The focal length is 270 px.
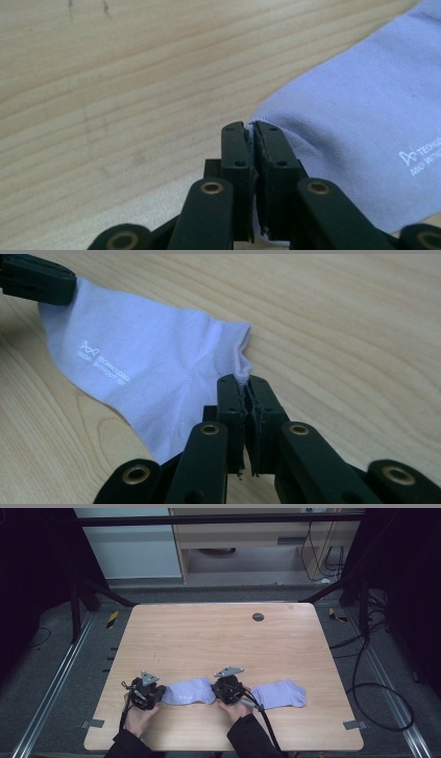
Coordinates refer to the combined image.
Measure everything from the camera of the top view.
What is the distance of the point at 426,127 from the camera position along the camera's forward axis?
0.108 m

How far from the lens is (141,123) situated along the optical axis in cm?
13.3

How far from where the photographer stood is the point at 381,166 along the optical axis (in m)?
0.097

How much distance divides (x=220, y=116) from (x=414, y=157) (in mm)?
81

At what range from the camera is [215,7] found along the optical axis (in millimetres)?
165

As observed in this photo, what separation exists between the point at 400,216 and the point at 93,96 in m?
0.144

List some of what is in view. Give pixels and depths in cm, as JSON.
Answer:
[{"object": "fabric", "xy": [381, 123], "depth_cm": 10.8}]

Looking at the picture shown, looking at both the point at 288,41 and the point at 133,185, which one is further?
the point at 288,41

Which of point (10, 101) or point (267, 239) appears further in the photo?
point (10, 101)

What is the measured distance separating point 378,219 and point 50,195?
0.133 metres

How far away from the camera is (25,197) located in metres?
0.120

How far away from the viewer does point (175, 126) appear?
0.132m

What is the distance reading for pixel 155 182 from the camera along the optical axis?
121 millimetres

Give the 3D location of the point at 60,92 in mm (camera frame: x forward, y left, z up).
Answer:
(143, 84, 17)

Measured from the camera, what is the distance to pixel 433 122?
10.9 centimetres

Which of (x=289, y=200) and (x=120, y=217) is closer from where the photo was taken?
(x=289, y=200)

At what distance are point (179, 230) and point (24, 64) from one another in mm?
149

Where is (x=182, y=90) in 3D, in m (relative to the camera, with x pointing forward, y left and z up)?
(0.141, 0.019, 0.017)
